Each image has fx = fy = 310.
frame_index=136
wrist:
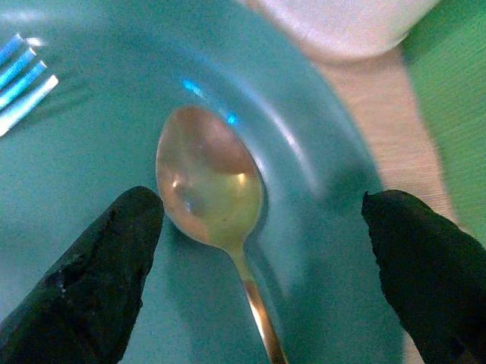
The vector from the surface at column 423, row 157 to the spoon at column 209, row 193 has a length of 114 mm.
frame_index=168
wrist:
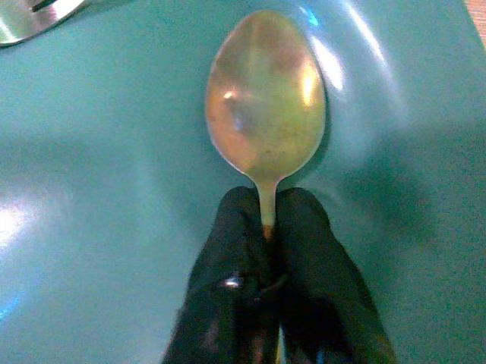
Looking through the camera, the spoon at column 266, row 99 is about 90 mm away.
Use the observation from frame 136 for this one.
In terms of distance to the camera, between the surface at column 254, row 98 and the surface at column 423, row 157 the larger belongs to the surface at column 423, row 157.
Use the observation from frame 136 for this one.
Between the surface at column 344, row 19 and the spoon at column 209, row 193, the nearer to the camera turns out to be the spoon at column 209, row 193.
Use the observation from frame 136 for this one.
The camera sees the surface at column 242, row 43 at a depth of 118 mm.
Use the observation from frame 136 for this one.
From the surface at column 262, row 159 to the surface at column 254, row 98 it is 25 mm.
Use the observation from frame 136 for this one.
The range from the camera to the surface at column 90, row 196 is 104 mm.
